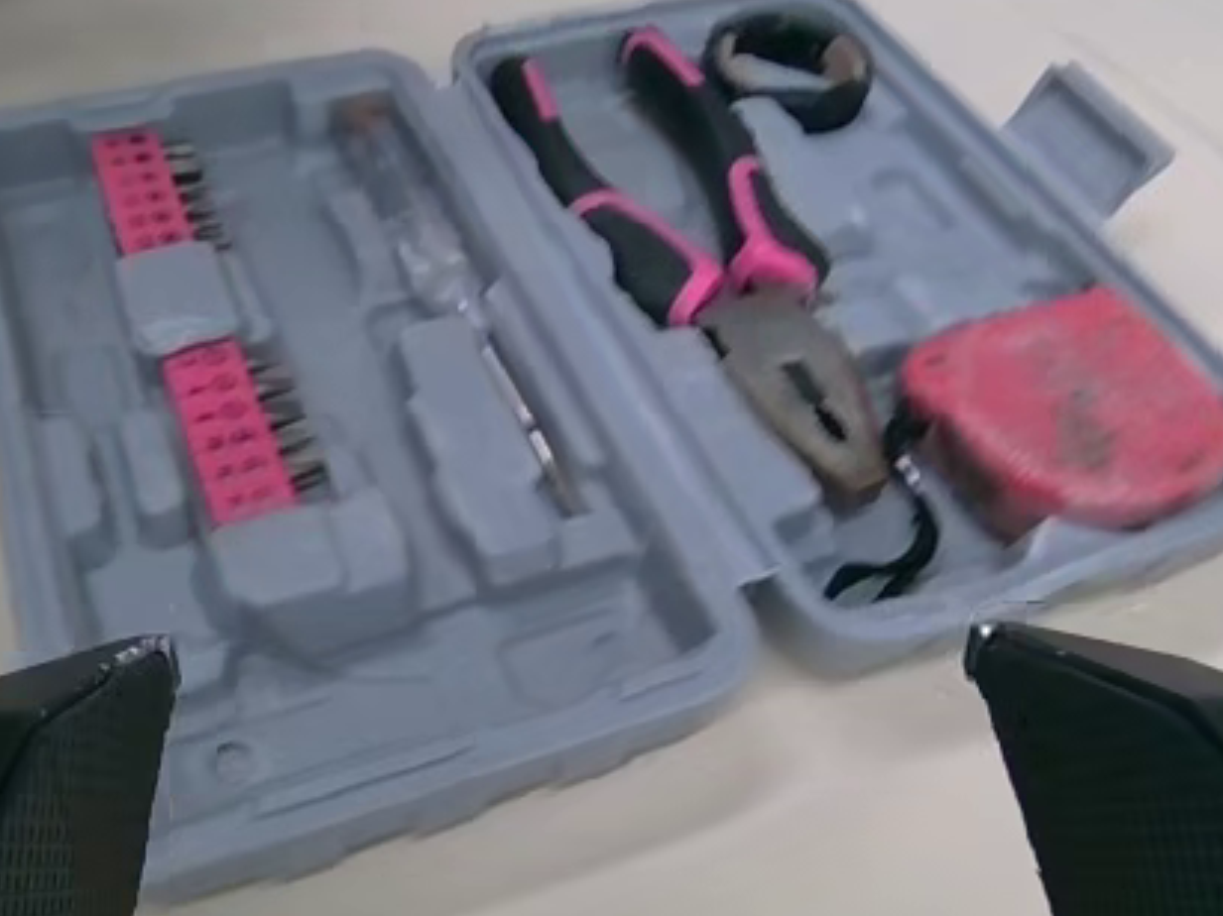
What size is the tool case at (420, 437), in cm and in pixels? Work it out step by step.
Actual span ≈ 25.0 cm
Edges: (0, 524), (1151, 287)
Span in pixels = sqrt((1151 - 0)^2 + (524 - 287)^2) = 1175 px
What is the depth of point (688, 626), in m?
0.21
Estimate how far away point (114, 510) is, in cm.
22.6
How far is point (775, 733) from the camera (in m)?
0.22
